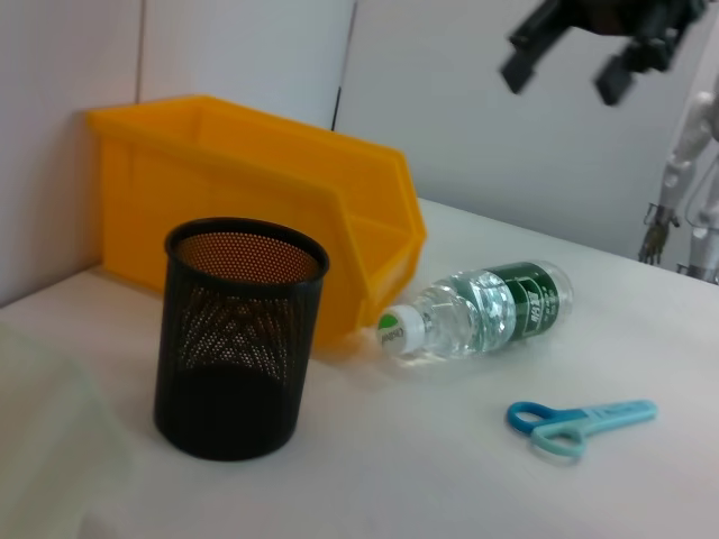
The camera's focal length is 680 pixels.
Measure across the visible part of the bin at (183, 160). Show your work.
Real size ≈ 23.9 cm
Opposite edges: (100, 174), (416, 264)
Size in the image = √((416 - 100)² + (264 - 174)²) = 329 px
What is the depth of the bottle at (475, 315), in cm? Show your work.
Real size ≈ 6.0 cm
Opposite edges: (466, 272), (484, 353)
Size in the image = √((484 - 466)² + (353 - 272)²) = 83 px
Depth = focal length · real size / size in the image = 680 · 6.0 / 83 = 49.2 cm
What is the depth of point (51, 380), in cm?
31.3
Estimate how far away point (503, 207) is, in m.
0.870
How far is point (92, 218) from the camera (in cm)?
50.5
